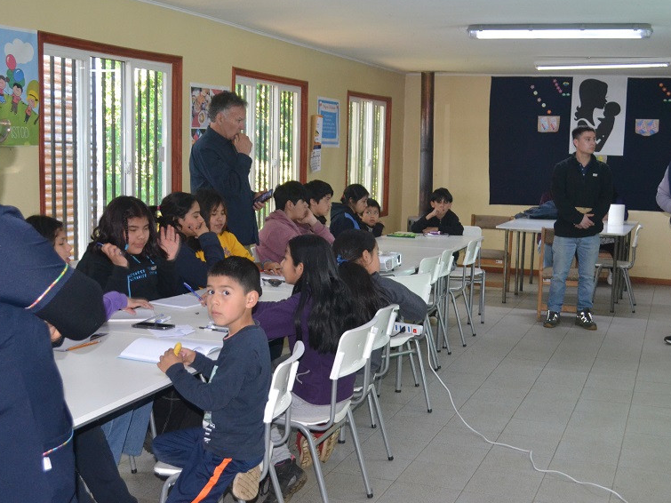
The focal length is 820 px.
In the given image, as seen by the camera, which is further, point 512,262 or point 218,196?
point 512,262

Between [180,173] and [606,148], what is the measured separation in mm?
5852

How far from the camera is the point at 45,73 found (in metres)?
4.96

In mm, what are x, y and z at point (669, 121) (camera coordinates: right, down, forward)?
(3924, -1529, 9583)

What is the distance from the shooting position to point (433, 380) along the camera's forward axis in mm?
5162

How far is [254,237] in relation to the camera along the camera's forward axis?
5.63 meters

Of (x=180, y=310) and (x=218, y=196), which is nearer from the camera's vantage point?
(x=180, y=310)

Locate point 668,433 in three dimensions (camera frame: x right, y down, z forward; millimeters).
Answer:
(1736, 946, 4236)

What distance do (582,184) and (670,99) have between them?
141 inches

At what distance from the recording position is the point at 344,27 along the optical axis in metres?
6.59

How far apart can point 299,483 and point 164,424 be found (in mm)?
641

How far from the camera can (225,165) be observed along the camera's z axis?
5.28 metres

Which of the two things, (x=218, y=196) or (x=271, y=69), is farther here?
(x=271, y=69)

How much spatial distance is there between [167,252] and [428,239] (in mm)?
3225

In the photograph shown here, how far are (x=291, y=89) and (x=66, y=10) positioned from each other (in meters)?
3.16

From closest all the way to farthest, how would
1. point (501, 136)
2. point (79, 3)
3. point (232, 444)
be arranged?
point (232, 444) < point (79, 3) < point (501, 136)

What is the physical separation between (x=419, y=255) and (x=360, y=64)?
4025mm

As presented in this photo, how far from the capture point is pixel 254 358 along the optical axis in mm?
2481

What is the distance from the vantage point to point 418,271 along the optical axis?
17.1ft

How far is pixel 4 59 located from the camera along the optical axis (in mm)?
4493

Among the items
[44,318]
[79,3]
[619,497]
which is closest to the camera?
[44,318]

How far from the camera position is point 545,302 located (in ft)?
26.1

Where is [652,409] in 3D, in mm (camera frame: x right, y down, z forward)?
(1813, 901, 4650)
